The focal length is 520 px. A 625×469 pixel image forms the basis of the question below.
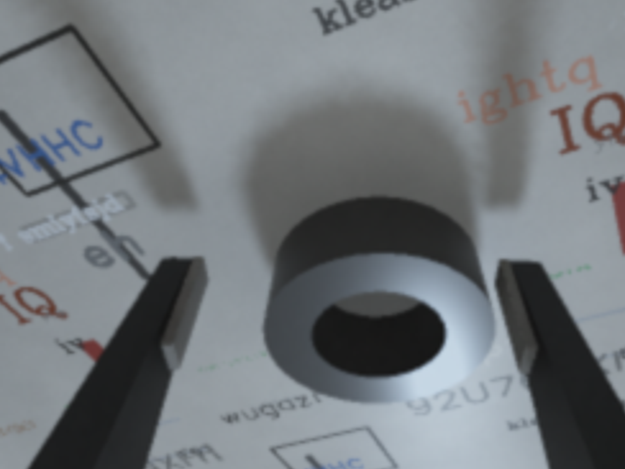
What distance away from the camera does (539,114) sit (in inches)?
4.11

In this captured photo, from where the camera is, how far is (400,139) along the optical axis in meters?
0.11

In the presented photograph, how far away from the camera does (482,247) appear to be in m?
0.13

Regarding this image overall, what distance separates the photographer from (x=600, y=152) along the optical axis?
0.11 metres

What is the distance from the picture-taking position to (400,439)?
196 millimetres

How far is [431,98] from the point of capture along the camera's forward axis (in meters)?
0.10

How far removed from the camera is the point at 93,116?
113 mm

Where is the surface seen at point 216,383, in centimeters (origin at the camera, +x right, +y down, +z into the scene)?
(-3.0, 4.5, 17.9)

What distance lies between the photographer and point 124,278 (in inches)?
5.82

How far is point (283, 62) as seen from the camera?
0.10 meters
